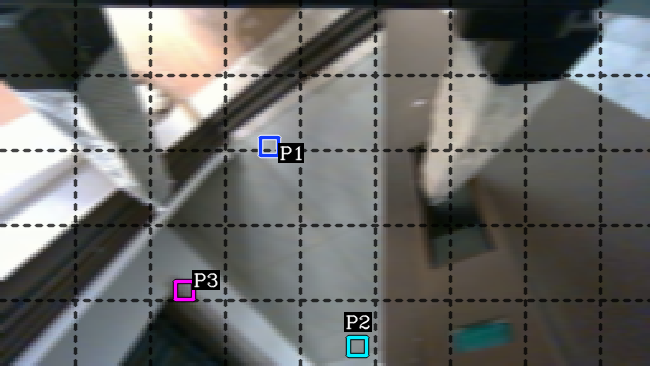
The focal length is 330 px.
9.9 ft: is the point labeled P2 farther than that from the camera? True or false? False
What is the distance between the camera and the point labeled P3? 5.0 ft
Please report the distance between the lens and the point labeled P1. 4.5 ft
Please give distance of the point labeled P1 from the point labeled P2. 4.3 ft
